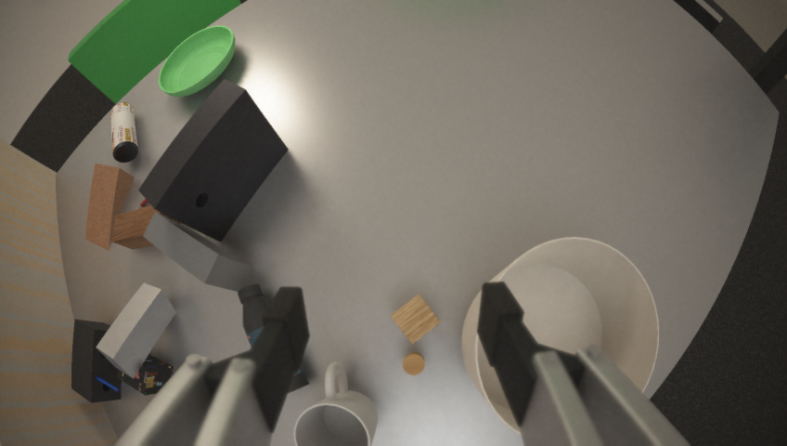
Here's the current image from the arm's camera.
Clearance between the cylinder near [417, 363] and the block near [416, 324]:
1 cm
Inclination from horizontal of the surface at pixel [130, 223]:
0 deg
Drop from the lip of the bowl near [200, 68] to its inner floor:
4 cm
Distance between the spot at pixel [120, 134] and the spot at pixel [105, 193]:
11 cm
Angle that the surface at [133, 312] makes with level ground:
35 deg
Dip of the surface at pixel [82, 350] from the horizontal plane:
0 deg
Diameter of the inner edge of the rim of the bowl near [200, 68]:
16 cm
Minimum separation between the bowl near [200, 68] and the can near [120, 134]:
9 cm
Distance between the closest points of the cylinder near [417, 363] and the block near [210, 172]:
29 cm
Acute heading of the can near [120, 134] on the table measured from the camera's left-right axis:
57 deg
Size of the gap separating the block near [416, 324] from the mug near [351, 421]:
7 cm
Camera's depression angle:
72 deg
